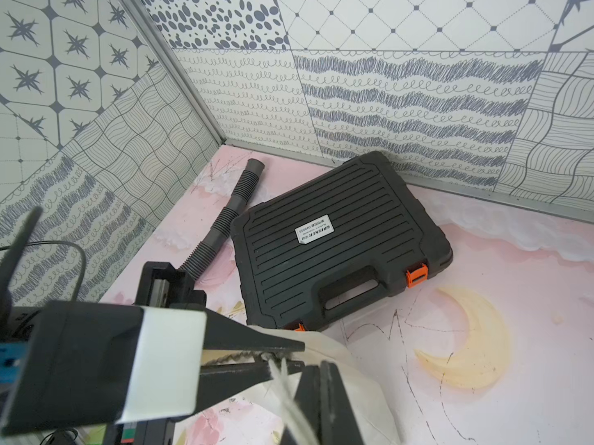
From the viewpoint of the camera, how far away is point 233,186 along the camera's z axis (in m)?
0.784

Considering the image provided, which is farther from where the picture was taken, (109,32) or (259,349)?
(109,32)

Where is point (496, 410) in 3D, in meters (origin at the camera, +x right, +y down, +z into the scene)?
(0.284, 0.249, 0.369)

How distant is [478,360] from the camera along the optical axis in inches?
15.93

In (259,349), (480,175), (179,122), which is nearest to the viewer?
(259,349)

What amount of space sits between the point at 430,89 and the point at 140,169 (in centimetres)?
73.1

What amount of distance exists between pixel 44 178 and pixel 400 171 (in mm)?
779

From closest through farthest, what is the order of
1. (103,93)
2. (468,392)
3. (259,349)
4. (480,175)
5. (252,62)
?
(259,349) < (468,392) < (480,175) < (252,62) < (103,93)

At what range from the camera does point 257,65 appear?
24.49 inches

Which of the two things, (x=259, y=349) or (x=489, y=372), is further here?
(x=489, y=372)

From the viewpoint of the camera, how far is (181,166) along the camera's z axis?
0.880 m

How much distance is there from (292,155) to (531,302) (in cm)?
61.7

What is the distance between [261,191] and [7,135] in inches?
19.42

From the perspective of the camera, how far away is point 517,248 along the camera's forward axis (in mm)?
466

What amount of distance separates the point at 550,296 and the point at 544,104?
281 mm

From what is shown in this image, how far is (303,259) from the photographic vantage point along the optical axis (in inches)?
19.82

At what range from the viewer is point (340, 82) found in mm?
543

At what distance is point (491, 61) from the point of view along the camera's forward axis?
14.89 inches

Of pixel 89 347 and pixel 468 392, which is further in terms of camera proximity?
pixel 468 392

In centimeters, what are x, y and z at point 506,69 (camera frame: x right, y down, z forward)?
(30.3, -20.7, 37.5)

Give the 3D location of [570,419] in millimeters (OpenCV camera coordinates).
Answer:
(365, 245, 339)

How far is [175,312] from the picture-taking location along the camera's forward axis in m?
0.099

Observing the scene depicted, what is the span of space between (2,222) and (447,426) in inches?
33.93
